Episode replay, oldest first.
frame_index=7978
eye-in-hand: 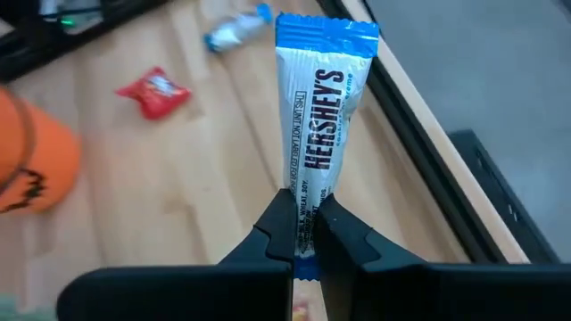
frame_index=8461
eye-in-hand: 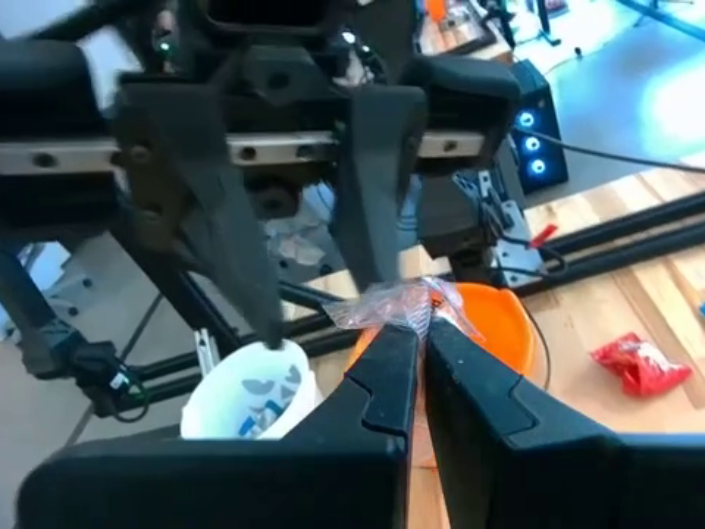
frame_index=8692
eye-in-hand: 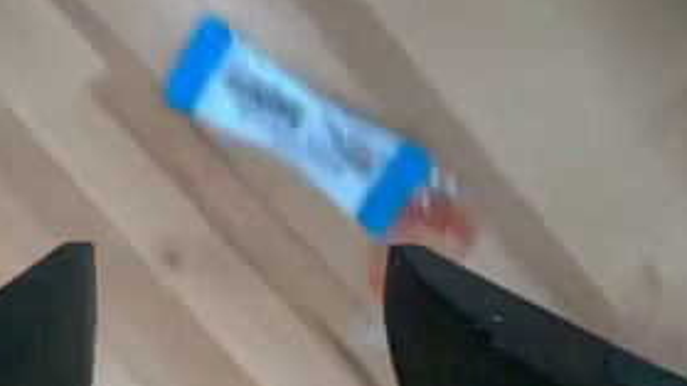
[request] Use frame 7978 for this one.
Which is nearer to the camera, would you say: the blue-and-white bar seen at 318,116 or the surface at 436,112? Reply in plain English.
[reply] That's the blue-and-white bar seen at 318,116.
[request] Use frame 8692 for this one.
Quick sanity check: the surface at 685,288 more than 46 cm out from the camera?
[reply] nope
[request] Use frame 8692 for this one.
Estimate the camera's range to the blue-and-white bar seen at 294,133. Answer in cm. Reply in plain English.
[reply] It's about 28.0 cm away.
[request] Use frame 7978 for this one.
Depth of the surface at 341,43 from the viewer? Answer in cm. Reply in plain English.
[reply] Its depth is about 8.5 cm.
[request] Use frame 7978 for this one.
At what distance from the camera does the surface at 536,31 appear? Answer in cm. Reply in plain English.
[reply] Its depth is about 115.9 cm.
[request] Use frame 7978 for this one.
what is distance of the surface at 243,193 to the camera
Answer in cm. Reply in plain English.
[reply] Estimated at 31.2 cm.
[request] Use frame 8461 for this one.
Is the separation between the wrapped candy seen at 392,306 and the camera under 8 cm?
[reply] nope
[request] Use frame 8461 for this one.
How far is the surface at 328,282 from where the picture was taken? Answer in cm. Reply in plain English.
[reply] Around 81.4 cm.
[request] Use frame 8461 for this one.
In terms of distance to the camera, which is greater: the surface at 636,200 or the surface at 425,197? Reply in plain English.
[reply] The surface at 636,200 is further away.
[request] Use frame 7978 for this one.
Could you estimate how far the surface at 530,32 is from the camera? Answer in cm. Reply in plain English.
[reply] Approximately 116.3 cm.
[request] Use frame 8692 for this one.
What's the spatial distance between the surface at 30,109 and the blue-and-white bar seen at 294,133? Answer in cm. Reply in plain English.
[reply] Straight line: 10.5 cm.
